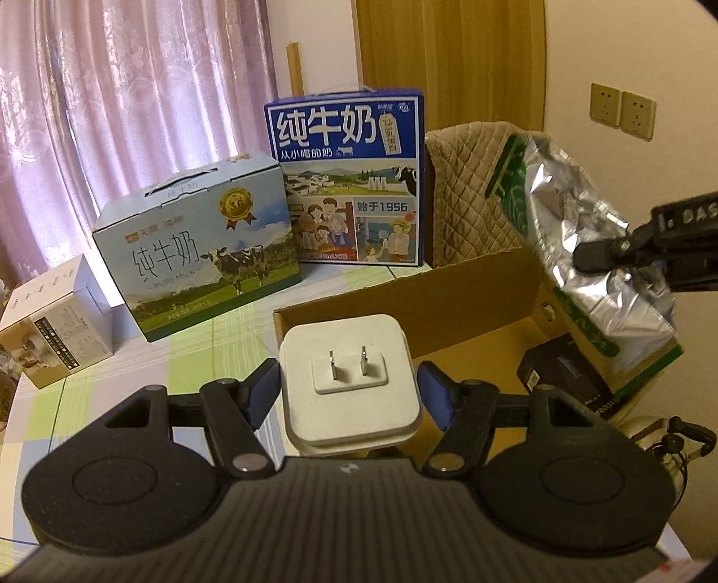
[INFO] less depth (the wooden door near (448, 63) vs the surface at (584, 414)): surface at (584, 414)
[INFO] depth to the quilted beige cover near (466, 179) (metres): 0.606
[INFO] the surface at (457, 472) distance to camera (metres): 0.057
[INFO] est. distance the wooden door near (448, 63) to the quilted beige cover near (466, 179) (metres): 0.236
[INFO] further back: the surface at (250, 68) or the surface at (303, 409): surface at (250, 68)
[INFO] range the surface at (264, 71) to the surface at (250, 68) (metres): 0.056
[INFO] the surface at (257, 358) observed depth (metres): 0.417
